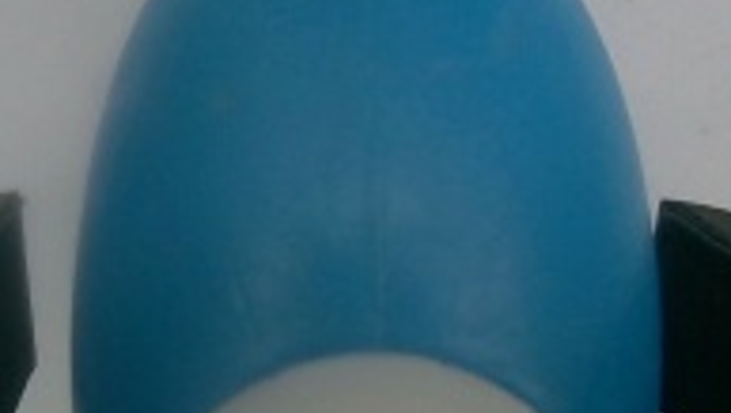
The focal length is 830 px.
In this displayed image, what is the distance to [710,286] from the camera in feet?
0.306

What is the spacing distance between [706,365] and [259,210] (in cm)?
5.4

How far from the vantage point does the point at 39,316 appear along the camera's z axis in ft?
0.771

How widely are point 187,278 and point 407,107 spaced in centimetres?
2.5

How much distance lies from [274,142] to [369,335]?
0.019m

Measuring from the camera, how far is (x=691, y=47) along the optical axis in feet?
0.749

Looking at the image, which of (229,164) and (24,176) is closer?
(229,164)

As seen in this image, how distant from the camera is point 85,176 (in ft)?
0.740

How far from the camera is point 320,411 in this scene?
0.213 ft

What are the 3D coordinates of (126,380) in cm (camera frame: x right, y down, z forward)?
(-2.2, 1.6, 7.3)

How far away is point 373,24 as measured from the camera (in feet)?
0.262

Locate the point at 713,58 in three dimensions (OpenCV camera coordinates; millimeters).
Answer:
(90, -39, 230)

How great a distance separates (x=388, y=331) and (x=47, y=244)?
18.4 cm

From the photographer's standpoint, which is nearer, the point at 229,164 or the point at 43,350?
the point at 229,164

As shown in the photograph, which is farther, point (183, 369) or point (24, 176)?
point (24, 176)

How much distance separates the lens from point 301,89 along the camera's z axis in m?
0.077

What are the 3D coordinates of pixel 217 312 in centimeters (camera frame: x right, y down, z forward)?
(-1.3, 0.9, 7.1)

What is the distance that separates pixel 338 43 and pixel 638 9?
0.547 feet

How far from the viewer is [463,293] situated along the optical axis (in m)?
0.074

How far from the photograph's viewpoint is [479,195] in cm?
7.6
